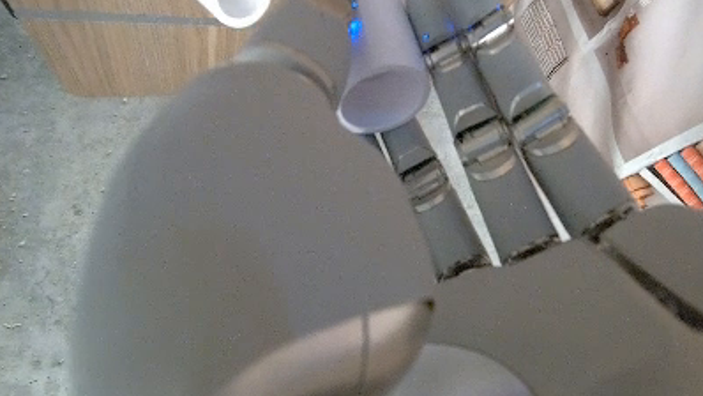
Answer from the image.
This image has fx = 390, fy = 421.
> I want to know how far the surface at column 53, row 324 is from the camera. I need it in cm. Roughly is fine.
68 cm or so.
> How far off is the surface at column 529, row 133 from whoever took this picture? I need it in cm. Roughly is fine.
11 cm from the camera.
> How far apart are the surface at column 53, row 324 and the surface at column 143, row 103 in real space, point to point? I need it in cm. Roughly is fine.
About 35 cm, straight-line.
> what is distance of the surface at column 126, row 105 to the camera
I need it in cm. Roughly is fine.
Roughly 78 cm.
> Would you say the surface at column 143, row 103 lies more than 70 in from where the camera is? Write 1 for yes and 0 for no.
0
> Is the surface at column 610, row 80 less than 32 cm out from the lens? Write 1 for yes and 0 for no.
0
